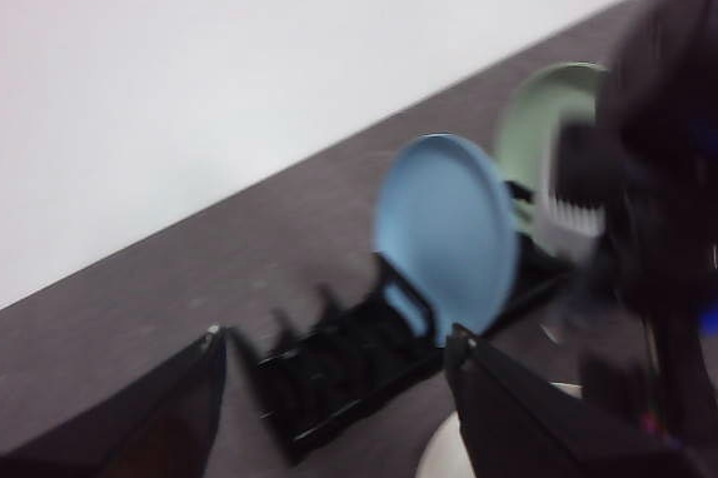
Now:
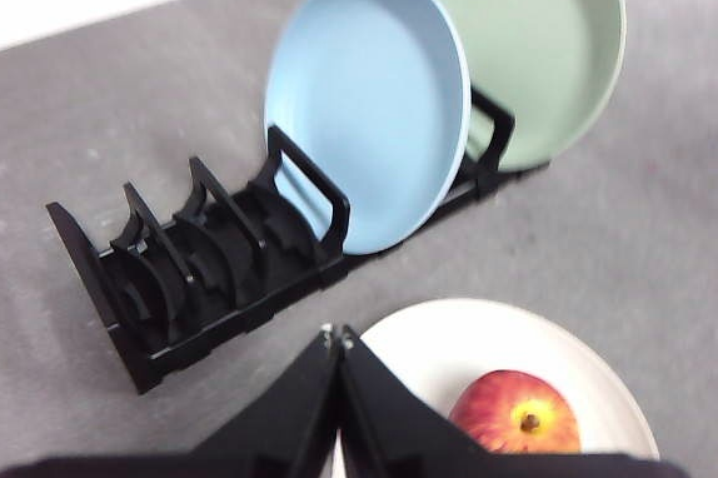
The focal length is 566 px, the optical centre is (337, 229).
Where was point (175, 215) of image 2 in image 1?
[315, 327]
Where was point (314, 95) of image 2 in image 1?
[409, 224]
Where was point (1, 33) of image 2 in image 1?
[197, 201]
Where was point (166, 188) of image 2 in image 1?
[309, 305]
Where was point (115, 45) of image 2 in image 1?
[273, 198]
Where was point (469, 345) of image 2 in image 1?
hidden
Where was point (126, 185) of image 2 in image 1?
[275, 310]
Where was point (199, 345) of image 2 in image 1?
[331, 429]
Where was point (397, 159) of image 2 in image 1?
[471, 270]
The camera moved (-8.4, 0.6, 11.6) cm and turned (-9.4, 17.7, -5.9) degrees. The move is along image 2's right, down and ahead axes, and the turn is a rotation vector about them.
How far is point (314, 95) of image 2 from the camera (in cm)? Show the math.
Match in image 1: (409, 224)
Lens distortion: small
Without the rotation = (409, 224) rotated by (9.4, -17.7, 5.9) degrees = (237, 128)
Shift in x = 237 - 314 = -77 px
Pixels from centre = 237 - 337 = -100 px
Depth = (focal length × move right - pixels from centre × move ahead) / shift = (566 × (-8.4) - (-100) × 11.6) / (-77) = (-4754.4 - (-1160)) / (-77) = -3594.4 / (-77) = 46.7 cm
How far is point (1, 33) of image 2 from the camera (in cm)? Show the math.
Match in image 1: (197, 201)
Lens distortion: small
Without the rotation = (197, 201) rotated by (9.4, -17.7, 5.9) degrees = (-8, 68)
Shift in y = 68 - 33 = 35 px
Pixels from centre = 68 - 229 = -161 px
Depth = (focal length × move down - pixels from centre × move ahead) / shift = (566 × 0.6 - (-161) × 11.6) / 35 = (339.6 - (-1867.6)) / 35 = 2207.2 / 35 = 63.1 cm
